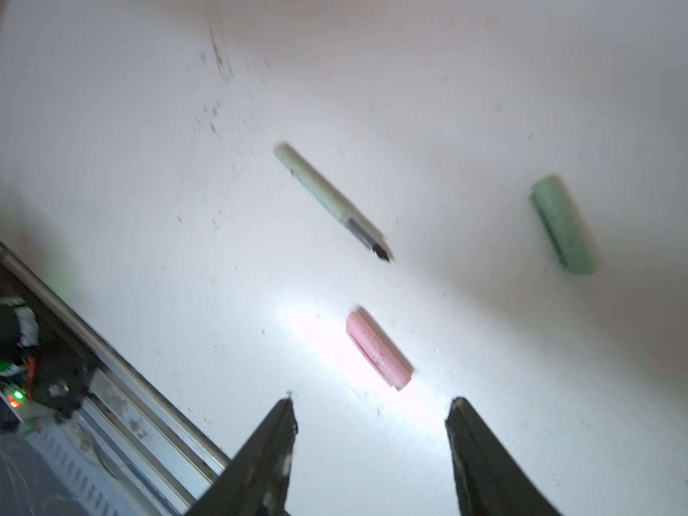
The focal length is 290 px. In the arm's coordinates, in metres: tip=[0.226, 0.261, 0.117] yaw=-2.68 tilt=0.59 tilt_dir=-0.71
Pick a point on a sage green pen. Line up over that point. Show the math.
Sage green pen: pixel (336, 205)
Spot straight below the gripper: (408, 340)
Error right in the picture ≈ -0.049 m
Error up in the picture ≈ 0.090 m
Picture right, in the arm's axes = (cos(yaw), sin(yaw)) = (cos(-2.68), sin(-2.68)) = (-0.895, -0.445)
Picture up, in the arm's axes = (-sin(yaw), cos(yaw)) = (0.445, -0.895)
Move = error right · picture right + error up · picture up = -0.049 · (-0.895, -0.445) + 0.090 · (0.445, -0.895) = (0.084, -0.059) m
Goal = tip + move = (0.226, 0.261) + (0.084, -0.059) = (0.310, 0.202) m
Length of the move = √(0.084² + (-0.059)²) = 0.103 m
Lined up before moving (within 0.02 m)? 0.103 ≥ 0.02, so no
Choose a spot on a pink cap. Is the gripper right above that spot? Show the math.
Pink cap: pixel (376, 351)
Spot straight below the gripper: (408, 340)
Error right in the picture ≈ -0.020 m
Error up in the picture ≈ -0.006 m
Picture right, in the arm's axes = (cos(yaw), sin(yaw)) = (cos(-2.68), sin(-2.68)) = (-0.895, -0.445)
Picture up, in the arm's axes = (-sin(yaw), cos(yaw)) = (0.445, -0.895)
Move = error right · picture right + error up · picture up = -0.020 · (-0.895, -0.445) + (-0.006) · (0.445, -0.895) = (0.015, 0.014) m
Goal = tip + move = (0.226, 0.261) + (0.015, 0.014) = (0.241, 0.275) m
Length of the move = √(0.015² + 0.014²) = 0.021 m
Lined up (within 0.02 m)? 0.021 ≥ 0.02, so no
